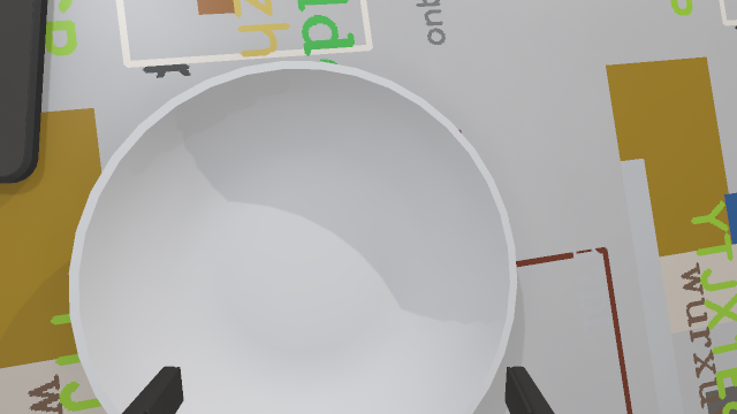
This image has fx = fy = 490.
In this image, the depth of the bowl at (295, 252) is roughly 20.2 centimetres.
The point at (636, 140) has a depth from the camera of 23.8 centimetres.
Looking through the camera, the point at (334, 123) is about 19.7 centimetres away.
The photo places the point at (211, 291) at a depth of 19.5 centimetres.
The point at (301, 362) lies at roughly 20.0 centimetres from the camera.
